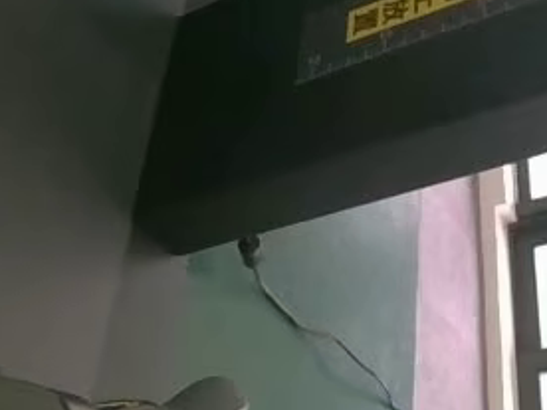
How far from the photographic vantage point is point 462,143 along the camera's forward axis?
0.850 feet

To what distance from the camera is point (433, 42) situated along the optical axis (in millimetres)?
275

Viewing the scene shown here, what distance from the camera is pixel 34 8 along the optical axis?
301mm

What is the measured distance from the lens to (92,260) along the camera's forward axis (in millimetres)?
294

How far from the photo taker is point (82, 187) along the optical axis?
0.978ft

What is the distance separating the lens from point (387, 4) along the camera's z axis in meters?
0.298

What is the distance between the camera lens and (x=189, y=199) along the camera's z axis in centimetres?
30.6

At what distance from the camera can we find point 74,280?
0.285 m

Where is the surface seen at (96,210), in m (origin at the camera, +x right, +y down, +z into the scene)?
(-0.060, 0.002, 0.300)

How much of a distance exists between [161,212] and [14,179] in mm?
57

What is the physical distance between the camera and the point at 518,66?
0.823 ft

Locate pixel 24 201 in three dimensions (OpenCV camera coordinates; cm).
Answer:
(-7.7, -0.1, 27.6)

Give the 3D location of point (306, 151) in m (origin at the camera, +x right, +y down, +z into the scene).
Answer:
(0.011, -0.017, 0.283)
